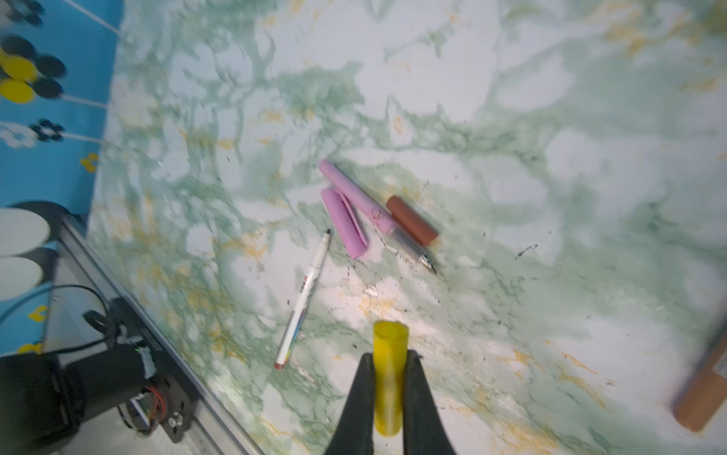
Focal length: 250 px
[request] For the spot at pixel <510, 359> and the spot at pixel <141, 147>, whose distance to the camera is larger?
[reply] The spot at pixel <141, 147>.
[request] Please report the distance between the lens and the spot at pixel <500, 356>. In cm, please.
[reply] Approx. 16.3cm.
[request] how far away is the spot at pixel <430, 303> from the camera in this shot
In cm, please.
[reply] Approx. 18.0cm.
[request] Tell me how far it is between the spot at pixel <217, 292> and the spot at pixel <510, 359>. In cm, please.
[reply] Approx. 28.6cm.
